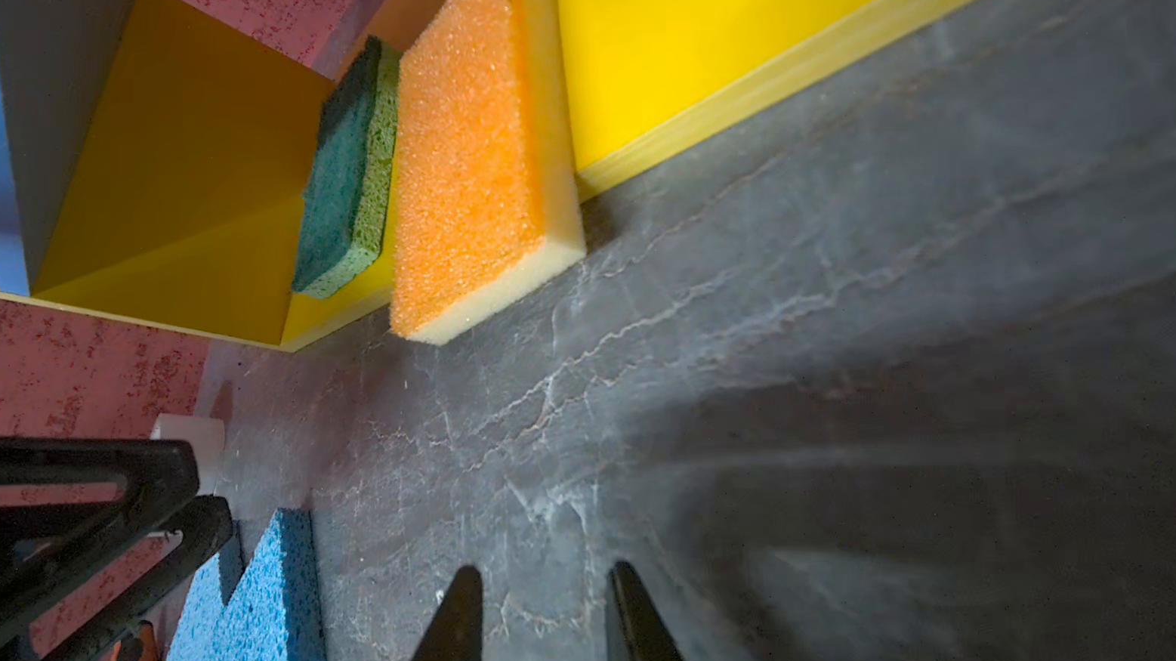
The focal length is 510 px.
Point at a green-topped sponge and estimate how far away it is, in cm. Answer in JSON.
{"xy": [366, 243], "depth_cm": 23.0}
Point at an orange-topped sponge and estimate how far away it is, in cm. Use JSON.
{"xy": [487, 233], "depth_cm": 13.6}
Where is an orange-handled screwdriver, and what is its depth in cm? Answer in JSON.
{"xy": [134, 652], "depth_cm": 41.6}
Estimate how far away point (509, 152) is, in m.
0.136
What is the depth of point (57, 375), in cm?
55.6
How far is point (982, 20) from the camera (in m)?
0.088
